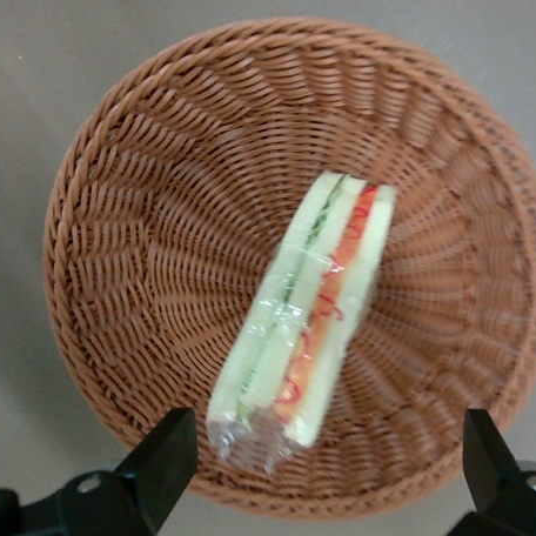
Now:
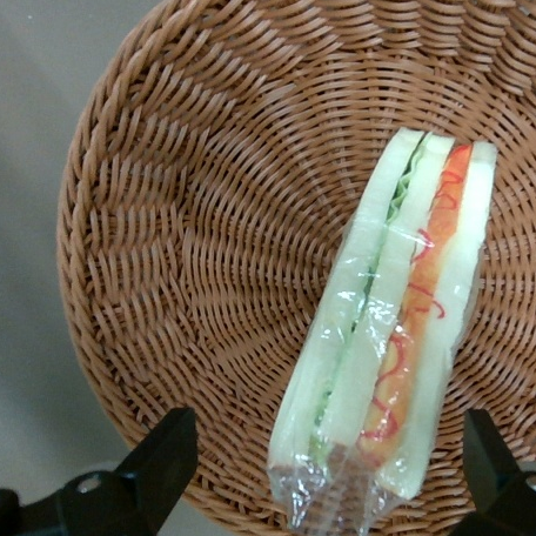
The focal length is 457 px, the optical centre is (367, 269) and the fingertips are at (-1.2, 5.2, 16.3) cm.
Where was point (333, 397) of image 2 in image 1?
[255, 374]
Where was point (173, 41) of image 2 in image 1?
[145, 98]
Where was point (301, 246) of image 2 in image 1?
[246, 258]
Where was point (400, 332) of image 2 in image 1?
[306, 330]
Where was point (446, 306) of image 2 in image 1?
[344, 311]
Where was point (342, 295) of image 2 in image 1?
[265, 302]
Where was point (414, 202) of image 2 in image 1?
[328, 232]
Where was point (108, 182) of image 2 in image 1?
[88, 203]
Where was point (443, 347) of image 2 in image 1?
[339, 341]
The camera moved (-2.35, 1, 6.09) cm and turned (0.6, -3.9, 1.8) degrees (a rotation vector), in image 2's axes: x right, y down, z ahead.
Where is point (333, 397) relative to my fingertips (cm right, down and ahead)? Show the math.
Match in image 1: (255, 374)
Lens distortion: small
Without the rotation = (255, 374) rotated by (-0.6, 3.9, -1.8) degrees = (291, 380)
Disparity in x = 291 - 333 = -42 px
Pixels from centre = 291 - 367 = -76 px
Depth = (focal length * move right - pixels from centre * move ahead) / disparity = (457 * (-2.35) - (-76) * 6.09) / (-42) = (-1073.95 - (-462.84)) / (-42) = -611.11 / (-42) = 14.6 cm
Right of the camera = (x - centre x) * depth / focal length = (333 - 367) * 14.6 / 457 = -1.1 cm
Down from the camera = (y - centre y) * depth / focal length = (397 - 269) * 14.6 / 457 = 4.1 cm
Offset = (right, down, depth) - fingertips = (-1.1, 4.1, 14.6) - (-1.2, 5.2, 16.3) = (0.1, -1.1, -1.7) cm
If I closed now, would that point be between the fingertips? maybe
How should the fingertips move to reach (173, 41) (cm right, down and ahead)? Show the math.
Match in image 1: (145, 98)
Lens distortion: small
Without the rotation = (145, 98) rotated by (-0.6, 3.9, -1.8) degrees = (178, 115)
Disparity in y = 115 - 41 = 74 px
Pixels from centre = 115 - 269 = -154 px
Depth = (focal length * move down - pixels from centre * move ahead) / disparity = (457 * 1 - (-154) * 6.09) / 74 = (457 - (-937.86)) / 74 = 1394.86 / 74 = 18.8 cm
Right of the camera = (x - centre x) * depth / focal length = (173 - 367) * 18.8 / 457 = -8.0 cm
Down from the camera = (y - centre y) * depth / focal length = (41 - 269) * 18.8 / 457 = -9.4 cm
Offset = (right, down, depth) - fingertips = (-8.0, -9.4, 18.8) - (-1.2, 5.2, 16.3) = (-6.8, -14.6, 2.5) cm
If I closed now, would that point be between the fingertips? no
